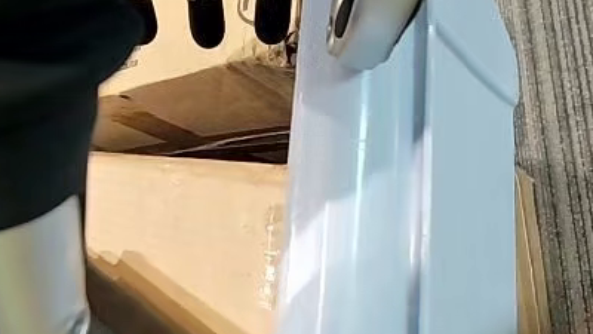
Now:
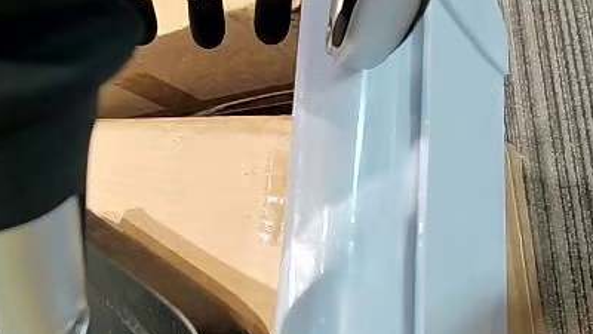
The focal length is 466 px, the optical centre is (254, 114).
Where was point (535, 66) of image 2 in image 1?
[547, 86]
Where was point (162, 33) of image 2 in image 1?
[157, 79]
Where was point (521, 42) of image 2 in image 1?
[532, 61]
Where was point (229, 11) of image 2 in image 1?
[224, 63]
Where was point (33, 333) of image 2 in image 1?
on the gripper
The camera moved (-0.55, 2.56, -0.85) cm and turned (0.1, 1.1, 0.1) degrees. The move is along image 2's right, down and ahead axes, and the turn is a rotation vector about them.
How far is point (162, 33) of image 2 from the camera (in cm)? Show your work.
Match in image 1: (157, 79)
Lens distortion: small
With the camera's turn undone = (157, 79) rotated by (-0.1, -1.1, -0.1) degrees = (148, 80)
Disparity in y = 80 - 33 = 47 px
Pixels from centre = 80 - 114 = -34 px
Depth = (focal length · move down - pixels from centre · move ahead) / disparity = (466 · 2.56 - (-34) · (-0.85)) / 47 = (1192.96 - 28.9) / 47 = 1164.06 / 47 = 24.8 cm
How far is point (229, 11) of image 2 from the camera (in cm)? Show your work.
Match in image 1: (224, 63)
Lens distortion: small
With the camera's turn undone = (224, 63) rotated by (-0.1, -1.1, -0.1) degrees = (215, 64)
Disparity in y = 64 - 11 = 53 px
Pixels from centre = 64 - 114 = -50 px
Depth = (focal length · move down - pixels from centre · move ahead) / disparity = (466 · 2.56 - (-50) · (-0.85)) / 53 = (1192.96 - 42.5) / 53 = 1150.46 / 53 = 21.7 cm
